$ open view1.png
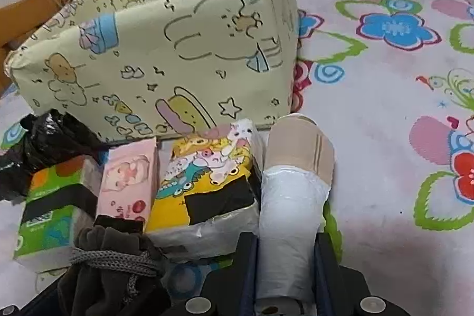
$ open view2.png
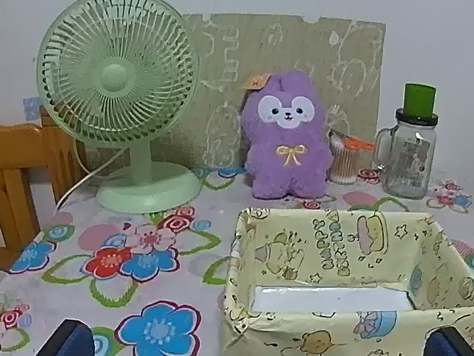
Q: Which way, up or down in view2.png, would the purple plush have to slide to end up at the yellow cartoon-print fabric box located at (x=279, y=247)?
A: down
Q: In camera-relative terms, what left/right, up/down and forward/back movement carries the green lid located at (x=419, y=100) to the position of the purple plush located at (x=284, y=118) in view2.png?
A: left: 215 millimeters, down: 28 millimeters, forward: 43 millimeters
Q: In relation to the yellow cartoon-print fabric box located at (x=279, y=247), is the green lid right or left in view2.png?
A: right
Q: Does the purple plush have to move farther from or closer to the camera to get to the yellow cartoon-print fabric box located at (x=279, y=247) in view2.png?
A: closer
